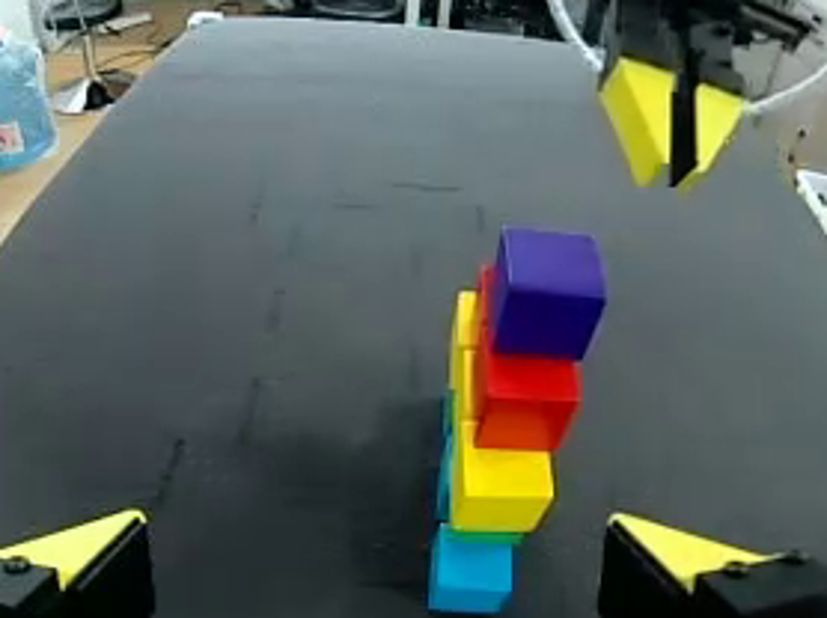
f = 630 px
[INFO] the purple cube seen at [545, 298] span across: 3 cm
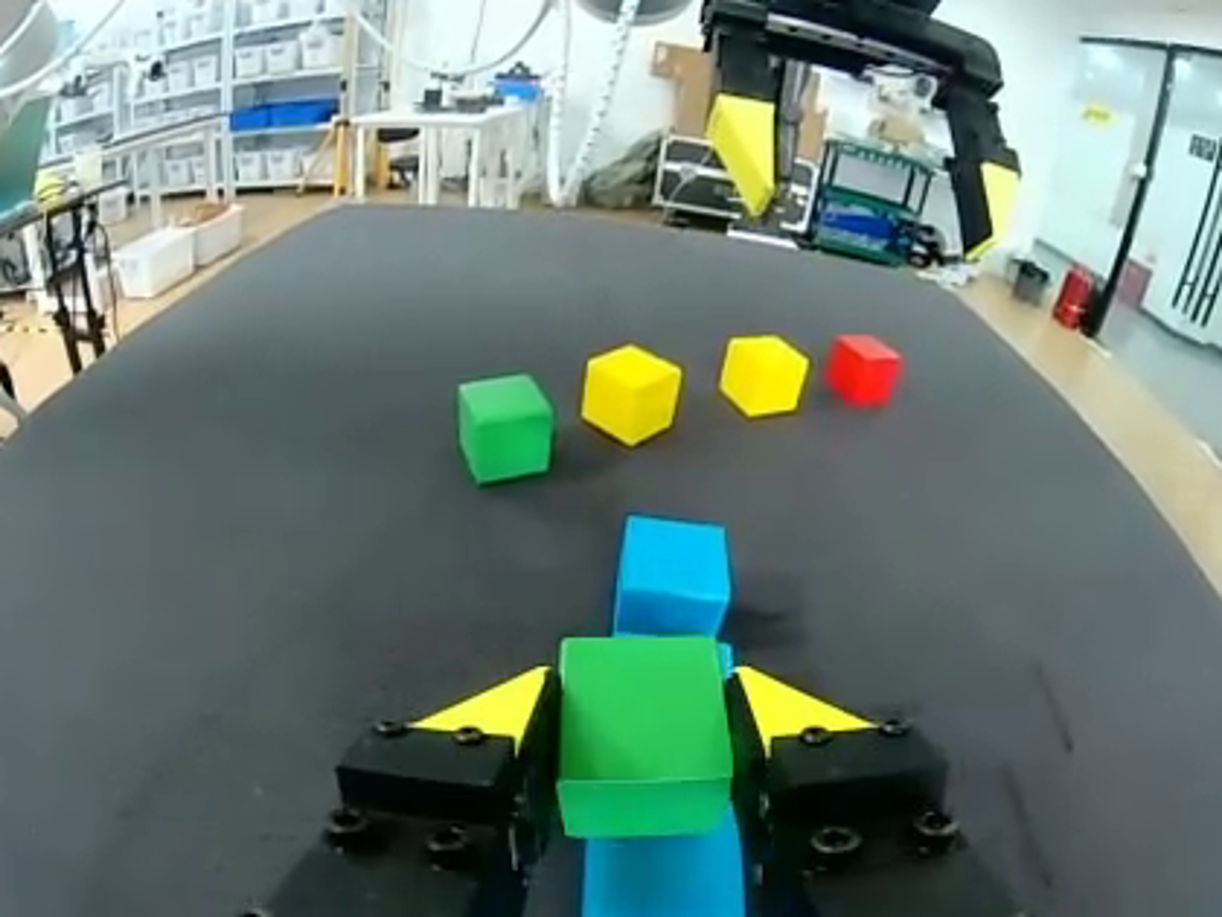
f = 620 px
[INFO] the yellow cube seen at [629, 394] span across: 4 cm
